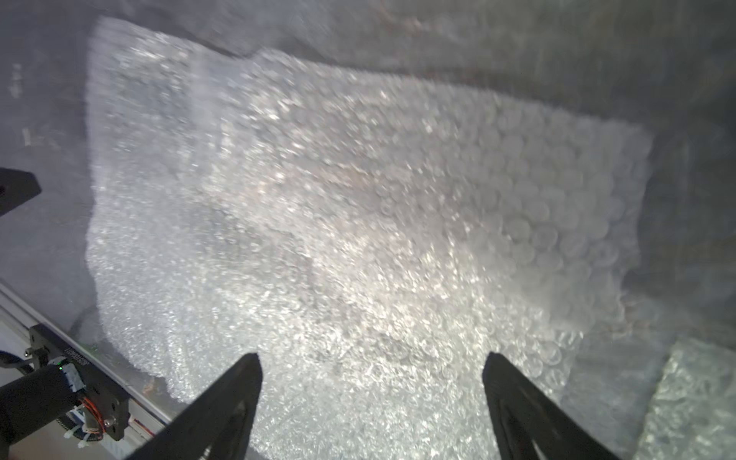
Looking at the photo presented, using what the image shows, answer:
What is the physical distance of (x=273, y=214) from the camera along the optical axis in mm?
188

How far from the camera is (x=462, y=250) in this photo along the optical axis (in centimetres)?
14.6

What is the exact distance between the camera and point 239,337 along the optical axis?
0.222m

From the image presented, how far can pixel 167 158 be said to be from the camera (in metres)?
0.218

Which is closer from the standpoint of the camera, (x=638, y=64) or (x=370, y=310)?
(x=638, y=64)

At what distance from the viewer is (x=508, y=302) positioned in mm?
141

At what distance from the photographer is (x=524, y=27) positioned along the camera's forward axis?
0.120 meters

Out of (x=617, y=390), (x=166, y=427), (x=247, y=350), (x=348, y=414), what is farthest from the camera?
(x=247, y=350)

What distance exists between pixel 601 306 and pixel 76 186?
45.9 cm

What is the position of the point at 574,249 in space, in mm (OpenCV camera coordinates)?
(101, 12, 127)

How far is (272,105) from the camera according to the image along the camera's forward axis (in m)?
0.174

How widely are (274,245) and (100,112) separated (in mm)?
217

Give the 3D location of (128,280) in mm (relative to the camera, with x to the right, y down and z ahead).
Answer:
(-252, 56, 269)

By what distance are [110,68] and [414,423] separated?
36.5 cm

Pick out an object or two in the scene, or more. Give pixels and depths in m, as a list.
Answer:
- wrap [358,207]: 0.163 m

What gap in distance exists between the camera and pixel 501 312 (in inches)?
5.66

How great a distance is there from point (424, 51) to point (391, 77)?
0.066ft
